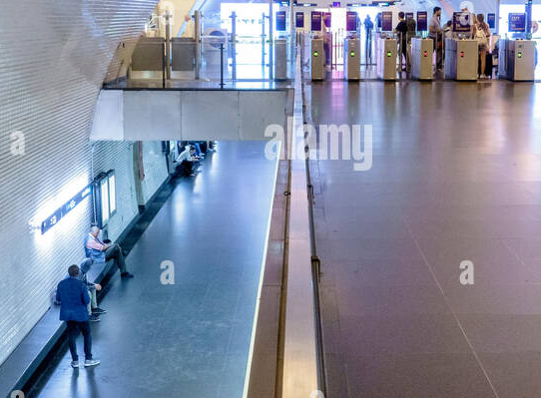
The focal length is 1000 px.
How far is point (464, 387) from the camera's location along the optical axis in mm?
4532

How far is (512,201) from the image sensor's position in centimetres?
858

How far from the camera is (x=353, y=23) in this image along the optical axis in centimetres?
3998

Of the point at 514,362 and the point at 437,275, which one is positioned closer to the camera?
the point at 514,362

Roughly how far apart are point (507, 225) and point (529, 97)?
11.9m

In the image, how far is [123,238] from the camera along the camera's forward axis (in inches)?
916

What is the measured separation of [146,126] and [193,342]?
20.6 feet

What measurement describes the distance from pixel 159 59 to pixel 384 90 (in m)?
4.72

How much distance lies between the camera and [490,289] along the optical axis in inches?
239

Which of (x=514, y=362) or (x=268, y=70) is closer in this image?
(x=514, y=362)

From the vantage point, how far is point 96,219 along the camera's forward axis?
816 inches

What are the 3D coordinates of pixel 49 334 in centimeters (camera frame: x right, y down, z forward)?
(-355, 219, 1630)

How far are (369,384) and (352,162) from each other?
6297mm

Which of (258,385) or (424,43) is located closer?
(258,385)

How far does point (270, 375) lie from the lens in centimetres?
336

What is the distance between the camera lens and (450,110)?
16.3 m

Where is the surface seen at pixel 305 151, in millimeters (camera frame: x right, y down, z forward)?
(323, -433, 9015)

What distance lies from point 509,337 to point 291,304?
1773 millimetres

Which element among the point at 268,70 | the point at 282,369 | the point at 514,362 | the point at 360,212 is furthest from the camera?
the point at 268,70

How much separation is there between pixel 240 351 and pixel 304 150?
7.15 m

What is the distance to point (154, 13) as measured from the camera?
25.5m

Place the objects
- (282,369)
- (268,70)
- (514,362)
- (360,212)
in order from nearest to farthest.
(282,369) < (514,362) < (360,212) < (268,70)

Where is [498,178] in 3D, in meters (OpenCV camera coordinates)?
(2.24, -0.21, 9.68)
